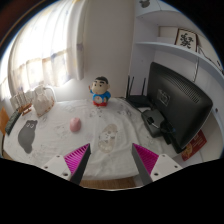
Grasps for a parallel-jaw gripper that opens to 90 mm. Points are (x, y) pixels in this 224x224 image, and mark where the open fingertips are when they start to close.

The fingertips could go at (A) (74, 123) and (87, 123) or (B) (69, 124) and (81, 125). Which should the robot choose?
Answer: B

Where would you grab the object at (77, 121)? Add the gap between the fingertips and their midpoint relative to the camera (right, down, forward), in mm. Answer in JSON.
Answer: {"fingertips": [[68, 125], [81, 125]], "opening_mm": 85, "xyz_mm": [-227, 85, 501]}

